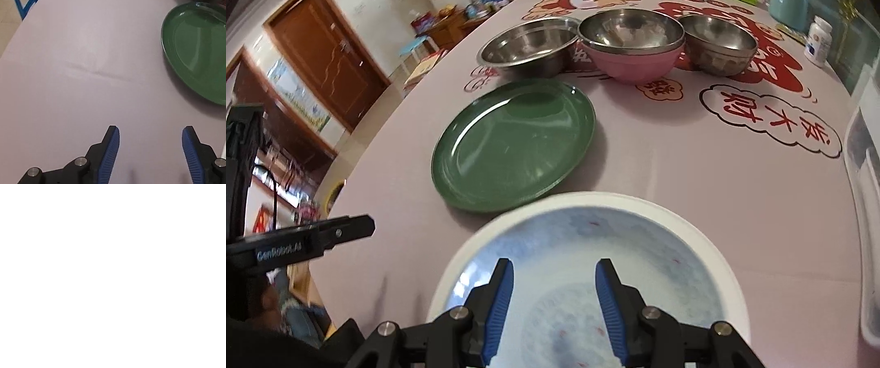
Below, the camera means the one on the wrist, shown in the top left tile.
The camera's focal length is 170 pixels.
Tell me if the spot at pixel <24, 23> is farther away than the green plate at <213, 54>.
Yes.
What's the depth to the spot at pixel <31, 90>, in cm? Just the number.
21
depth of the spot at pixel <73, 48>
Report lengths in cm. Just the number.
22
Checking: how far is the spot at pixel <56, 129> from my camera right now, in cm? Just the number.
19
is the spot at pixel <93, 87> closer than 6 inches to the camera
No.
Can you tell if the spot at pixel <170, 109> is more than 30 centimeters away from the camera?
No.
